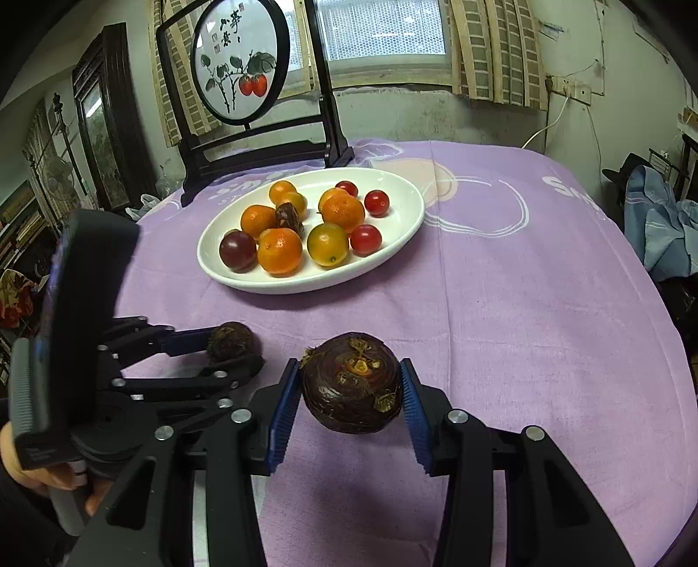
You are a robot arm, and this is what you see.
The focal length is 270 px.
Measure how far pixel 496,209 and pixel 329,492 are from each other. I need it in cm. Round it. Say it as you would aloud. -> Thirty-two centimetres.
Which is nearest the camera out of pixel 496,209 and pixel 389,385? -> Pixel 389,385.
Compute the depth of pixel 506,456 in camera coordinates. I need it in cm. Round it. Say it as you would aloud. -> Six centimetres.
